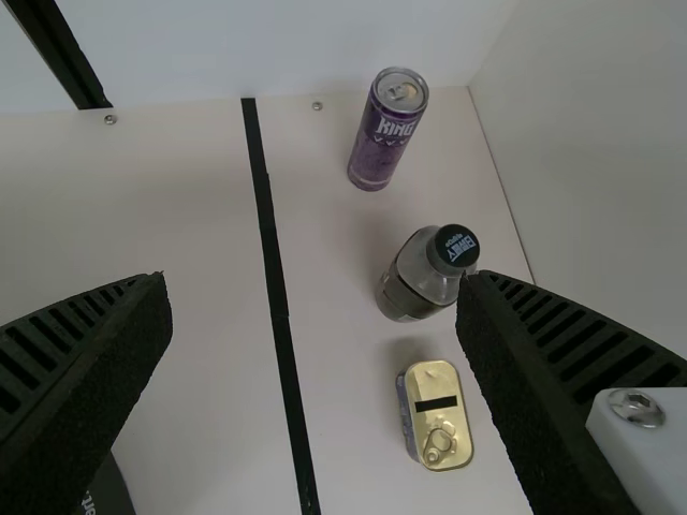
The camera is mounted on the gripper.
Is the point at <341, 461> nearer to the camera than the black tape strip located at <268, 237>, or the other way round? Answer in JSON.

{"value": "point at <341, 461>"}

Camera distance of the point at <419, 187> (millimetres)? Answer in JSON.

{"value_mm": 541}

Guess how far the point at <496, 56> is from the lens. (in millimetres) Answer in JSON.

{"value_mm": 538}

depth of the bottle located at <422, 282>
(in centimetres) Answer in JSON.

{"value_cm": 36}

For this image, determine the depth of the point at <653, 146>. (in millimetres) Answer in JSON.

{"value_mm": 347}

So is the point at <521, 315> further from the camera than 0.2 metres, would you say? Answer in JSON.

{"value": false}

